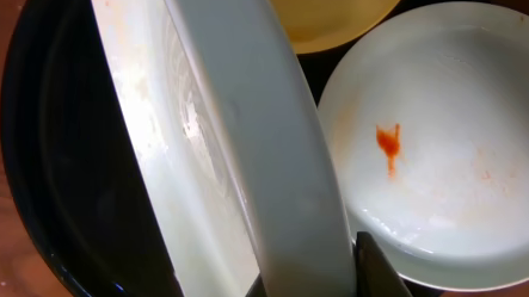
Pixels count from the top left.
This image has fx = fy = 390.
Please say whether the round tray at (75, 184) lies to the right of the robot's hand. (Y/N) N
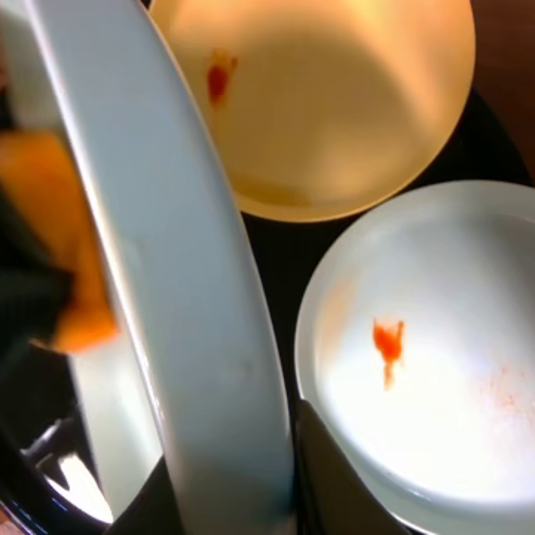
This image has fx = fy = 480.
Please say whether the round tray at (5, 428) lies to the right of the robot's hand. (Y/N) N
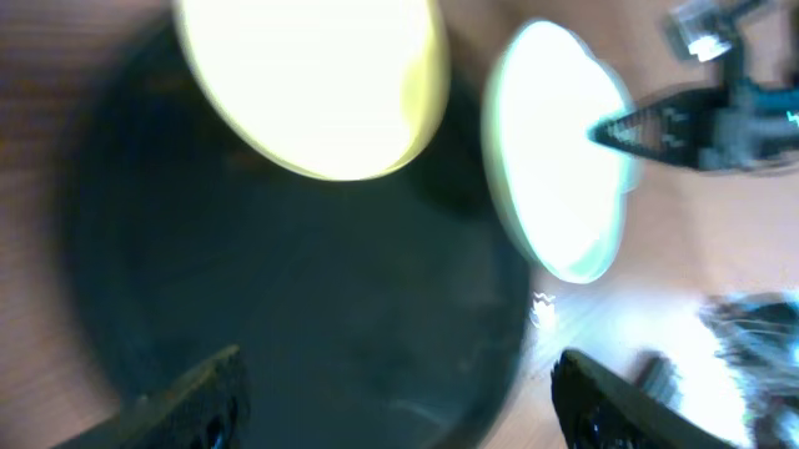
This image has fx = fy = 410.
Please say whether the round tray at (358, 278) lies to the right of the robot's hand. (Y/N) N
